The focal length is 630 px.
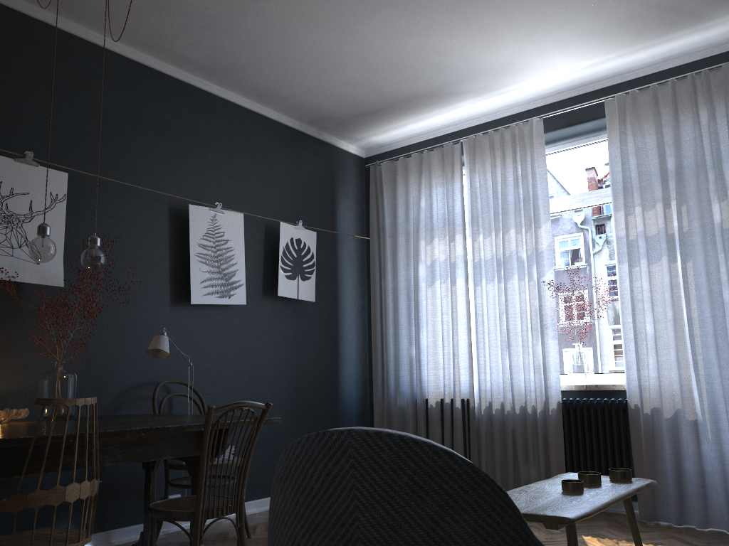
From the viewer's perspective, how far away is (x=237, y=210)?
4.59 metres

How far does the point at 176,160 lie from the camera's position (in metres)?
4.21

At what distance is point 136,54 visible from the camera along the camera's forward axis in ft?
13.2

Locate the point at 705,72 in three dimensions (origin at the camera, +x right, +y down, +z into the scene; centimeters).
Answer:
(212, -131, 394)

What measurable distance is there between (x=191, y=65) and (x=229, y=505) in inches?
117

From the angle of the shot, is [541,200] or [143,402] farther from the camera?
[541,200]

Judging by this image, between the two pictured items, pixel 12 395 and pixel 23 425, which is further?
pixel 12 395

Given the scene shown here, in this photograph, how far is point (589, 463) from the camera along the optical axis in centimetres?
416

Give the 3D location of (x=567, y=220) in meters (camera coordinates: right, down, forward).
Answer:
(1.55, -0.48, 4.83)

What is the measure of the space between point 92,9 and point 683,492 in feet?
14.6

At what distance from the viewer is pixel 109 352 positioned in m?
3.69

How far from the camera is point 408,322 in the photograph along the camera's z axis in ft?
16.9

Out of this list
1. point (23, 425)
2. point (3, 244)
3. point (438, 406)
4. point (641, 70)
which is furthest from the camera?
point (438, 406)

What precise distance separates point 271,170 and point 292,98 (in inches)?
22.5

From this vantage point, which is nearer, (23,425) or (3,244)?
(23,425)

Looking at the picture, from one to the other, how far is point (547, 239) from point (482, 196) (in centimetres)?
62

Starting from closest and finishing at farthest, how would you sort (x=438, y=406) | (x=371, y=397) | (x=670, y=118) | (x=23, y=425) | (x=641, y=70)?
(x=23, y=425)
(x=670, y=118)
(x=641, y=70)
(x=438, y=406)
(x=371, y=397)

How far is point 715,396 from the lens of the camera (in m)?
3.72

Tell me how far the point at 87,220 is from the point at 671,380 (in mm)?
3637

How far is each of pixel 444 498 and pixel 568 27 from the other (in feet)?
11.9

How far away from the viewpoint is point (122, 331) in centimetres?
377

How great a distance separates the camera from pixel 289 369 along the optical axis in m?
4.82

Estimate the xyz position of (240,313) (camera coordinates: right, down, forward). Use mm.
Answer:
(-882, 220, 4507)
